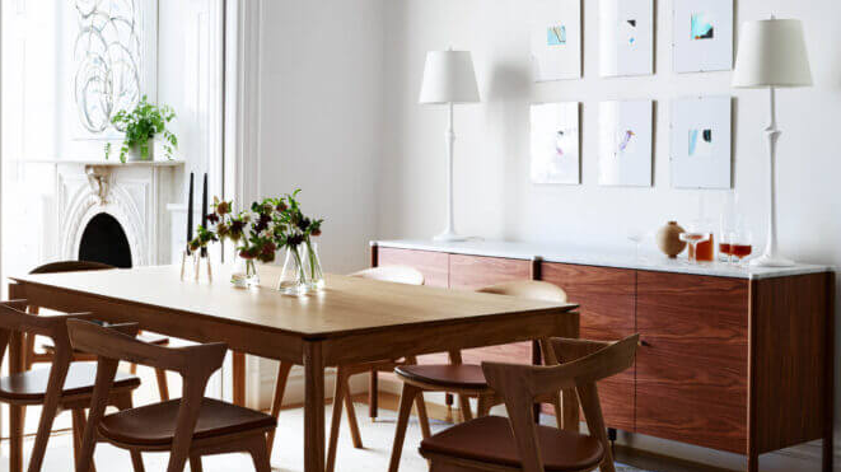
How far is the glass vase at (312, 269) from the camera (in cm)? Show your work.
Edges: (307, 241), (317, 293)
Actual size: about 17.2 cm
Apparent size = sqrt((317 - 307)^2 + (293 - 241)^2) = 53 px
Focal length: about 1190 px
Distance from the camera = focal length * actual size / apparent size = 1190 * 17.2 / 53 = 386.2 cm
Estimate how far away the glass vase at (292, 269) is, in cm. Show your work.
Edges: (294, 247), (294, 296)
Actual size: about 16.2 cm
Apparent size = 296 - 247 = 49 px
Distance from the camera = focal length * actual size / apparent size = 1190 * 16.2 / 49 = 393.4 cm
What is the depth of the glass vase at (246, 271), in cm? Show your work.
Edges: (241, 249), (241, 288)
Actual size: about 13.2 cm
Apparent size = 288 - 249 = 39 px
Distance from the camera = focal length * actual size / apparent size = 1190 * 13.2 / 39 = 402.8 cm
